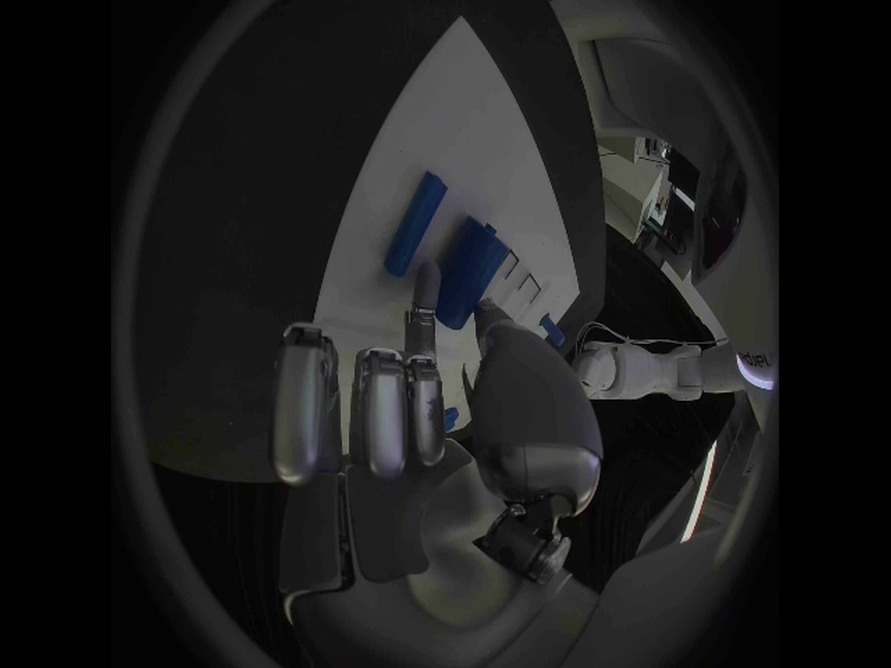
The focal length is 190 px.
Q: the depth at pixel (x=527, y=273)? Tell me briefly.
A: 0.162 meters, roughly.
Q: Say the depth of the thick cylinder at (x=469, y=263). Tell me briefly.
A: Roughly 0.113 meters from the viewpoint.
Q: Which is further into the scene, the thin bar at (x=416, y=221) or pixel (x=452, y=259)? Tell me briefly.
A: Pixel (x=452, y=259), by depth.
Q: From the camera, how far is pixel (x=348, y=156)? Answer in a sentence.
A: I'd say 0.069 meters.
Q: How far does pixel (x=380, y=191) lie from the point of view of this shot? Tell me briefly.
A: Around 0.086 meters.
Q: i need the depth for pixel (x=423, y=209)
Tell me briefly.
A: 0.091 meters or so.
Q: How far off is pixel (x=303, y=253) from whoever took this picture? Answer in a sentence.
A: That's 0.086 meters.
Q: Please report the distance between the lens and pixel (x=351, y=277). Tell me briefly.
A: About 0.108 meters from the camera.
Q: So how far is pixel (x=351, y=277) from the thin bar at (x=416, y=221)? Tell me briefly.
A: 0.050 meters or so.
